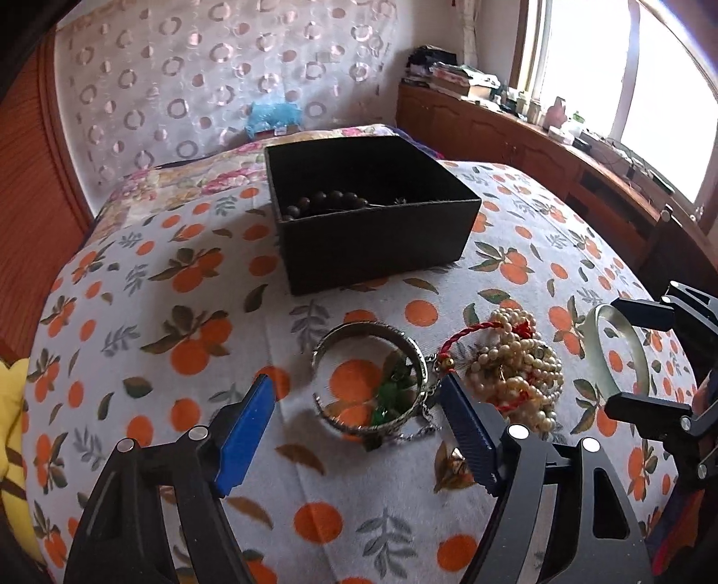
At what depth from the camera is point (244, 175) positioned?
0.89m

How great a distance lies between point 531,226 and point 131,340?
0.38 m

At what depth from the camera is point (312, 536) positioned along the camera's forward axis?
0.09 m

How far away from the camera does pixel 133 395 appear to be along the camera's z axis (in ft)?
0.39

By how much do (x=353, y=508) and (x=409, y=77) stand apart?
236.1 cm

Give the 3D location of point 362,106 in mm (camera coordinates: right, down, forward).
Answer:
(30, -1469, 1657)

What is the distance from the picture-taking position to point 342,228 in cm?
14.0

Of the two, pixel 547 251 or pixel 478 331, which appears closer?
pixel 478 331

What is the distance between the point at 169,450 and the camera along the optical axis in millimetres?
61

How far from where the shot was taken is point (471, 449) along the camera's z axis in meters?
0.08

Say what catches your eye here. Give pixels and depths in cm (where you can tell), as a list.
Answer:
- silver bangle (373, 360)
- black box (373, 225): 14.5 cm
- bed spread (189, 342): 14.5 cm

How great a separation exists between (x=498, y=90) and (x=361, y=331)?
77.29 inches

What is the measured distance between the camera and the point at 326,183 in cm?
23.3

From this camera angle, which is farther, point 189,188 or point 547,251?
point 189,188

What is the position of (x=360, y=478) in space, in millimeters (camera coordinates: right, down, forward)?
(1, 78, 109)

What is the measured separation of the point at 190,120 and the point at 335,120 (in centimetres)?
103.5

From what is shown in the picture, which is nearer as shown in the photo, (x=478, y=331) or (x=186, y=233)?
(x=478, y=331)

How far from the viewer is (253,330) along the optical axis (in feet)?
0.51
